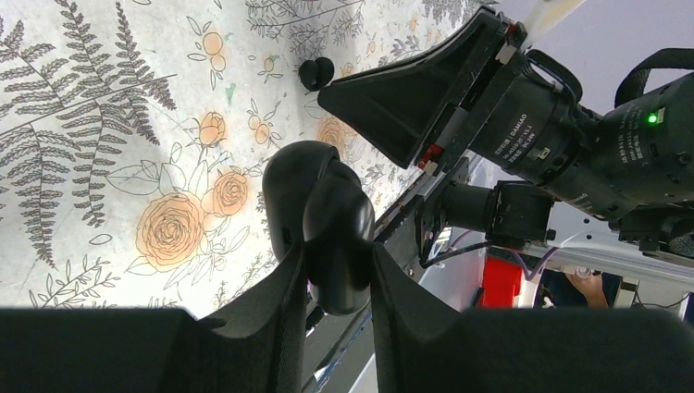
### Tell me the distance between the surface at [468, 79] and the surface at [530, 157]. Use millimetres. Tell me briefly.
About 61 millimetres apart.

### please estimate depth for the surface at [468, 79]
Use millimetres. Tell me briefly.
Roughly 222 millimetres from the viewpoint.

### Looking at this photo, is the surface at [340, 88] farther from the camera than the surface at [130, 324]? True or false?
true

### What's the straight distance from the surface at [340, 88] over to the surface at [655, 227], in millimetres? Tell me briefly.
Estimated: 212 millimetres.

### Distance of the surface at [655, 227] from the lens, in millimetres? Tell me briefly.
It's about 236 millimetres away.

### Pick the farther one: the surface at [638, 147] or the surface at [530, 157]. Tell me briefly.
My answer is the surface at [530, 157].

